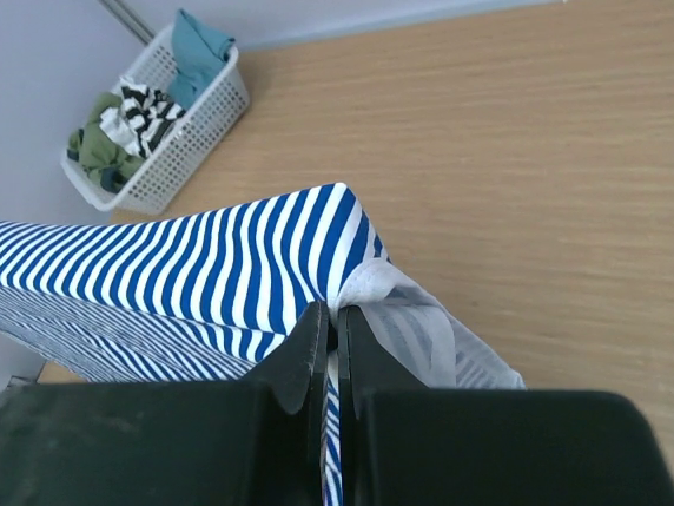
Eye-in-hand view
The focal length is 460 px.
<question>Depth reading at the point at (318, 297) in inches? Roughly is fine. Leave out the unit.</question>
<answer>6</answer>
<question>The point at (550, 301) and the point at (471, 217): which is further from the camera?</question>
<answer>point at (471, 217)</answer>
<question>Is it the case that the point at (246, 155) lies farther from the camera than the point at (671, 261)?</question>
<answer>yes</answer>
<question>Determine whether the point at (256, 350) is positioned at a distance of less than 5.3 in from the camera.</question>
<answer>no</answer>
